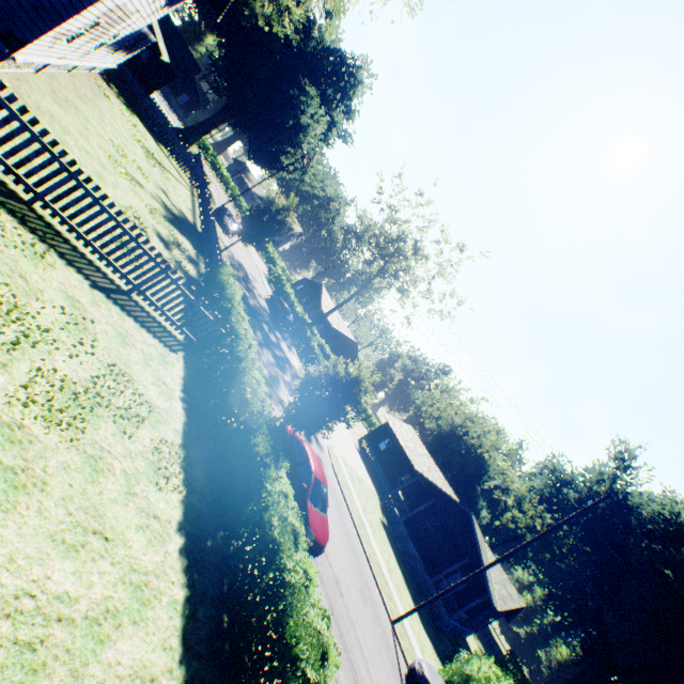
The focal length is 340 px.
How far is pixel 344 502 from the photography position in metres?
20.7

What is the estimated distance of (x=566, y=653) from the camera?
7512cm

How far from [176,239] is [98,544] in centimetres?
1679

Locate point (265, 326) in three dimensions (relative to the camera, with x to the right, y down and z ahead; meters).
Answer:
(-6.34, -1.29, 28.39)

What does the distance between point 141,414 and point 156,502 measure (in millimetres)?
2162

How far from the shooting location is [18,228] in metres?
7.81

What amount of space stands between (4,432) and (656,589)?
54.7 meters

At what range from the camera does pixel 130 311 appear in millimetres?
10289

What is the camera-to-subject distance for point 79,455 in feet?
19.9

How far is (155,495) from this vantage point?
7164 mm

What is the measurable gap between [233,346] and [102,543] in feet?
26.2

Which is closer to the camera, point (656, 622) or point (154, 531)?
point (154, 531)

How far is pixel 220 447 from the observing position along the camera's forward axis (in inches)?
382

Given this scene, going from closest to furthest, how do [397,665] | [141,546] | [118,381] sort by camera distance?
[141,546]
[118,381]
[397,665]

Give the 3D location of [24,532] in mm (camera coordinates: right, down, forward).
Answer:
(-4311, 2586, 4637)

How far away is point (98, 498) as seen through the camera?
593cm

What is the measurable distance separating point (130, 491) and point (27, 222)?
271 inches

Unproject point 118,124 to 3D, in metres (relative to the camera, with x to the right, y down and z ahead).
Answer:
(-13.65, -13.26, 20.84)

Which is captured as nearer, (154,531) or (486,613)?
(154,531)

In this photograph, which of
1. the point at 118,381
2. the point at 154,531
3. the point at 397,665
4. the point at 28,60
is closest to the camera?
the point at 154,531

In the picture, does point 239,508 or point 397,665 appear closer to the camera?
point 239,508

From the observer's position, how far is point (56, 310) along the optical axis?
7477 millimetres

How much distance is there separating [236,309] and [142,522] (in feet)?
32.8
